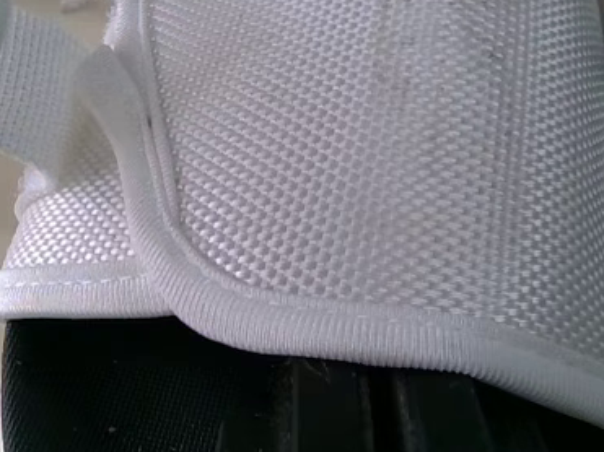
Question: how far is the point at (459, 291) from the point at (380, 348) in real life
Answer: Best guess: 0.011 meters.

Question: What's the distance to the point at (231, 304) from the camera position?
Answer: That's 0.072 meters.

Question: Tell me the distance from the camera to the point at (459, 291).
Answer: 0.069 meters.

